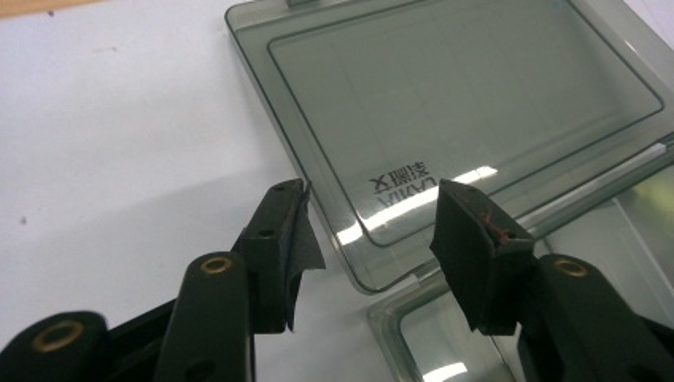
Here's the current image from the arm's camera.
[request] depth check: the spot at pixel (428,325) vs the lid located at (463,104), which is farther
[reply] The lid located at (463,104)
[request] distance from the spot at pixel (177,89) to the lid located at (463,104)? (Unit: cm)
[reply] 13.7 cm
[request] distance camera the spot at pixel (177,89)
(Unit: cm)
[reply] 14.9 cm
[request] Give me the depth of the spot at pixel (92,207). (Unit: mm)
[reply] 131 mm
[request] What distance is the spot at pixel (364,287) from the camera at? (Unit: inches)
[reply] 5.6 in
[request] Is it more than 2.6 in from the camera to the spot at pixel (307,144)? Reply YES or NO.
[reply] YES
